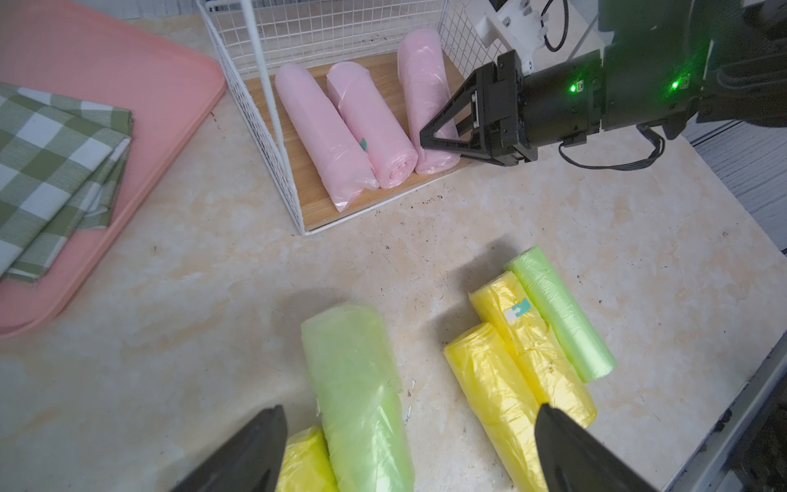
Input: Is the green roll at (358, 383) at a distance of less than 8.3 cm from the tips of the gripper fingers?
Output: No
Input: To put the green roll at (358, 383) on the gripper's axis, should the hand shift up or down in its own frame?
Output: Down
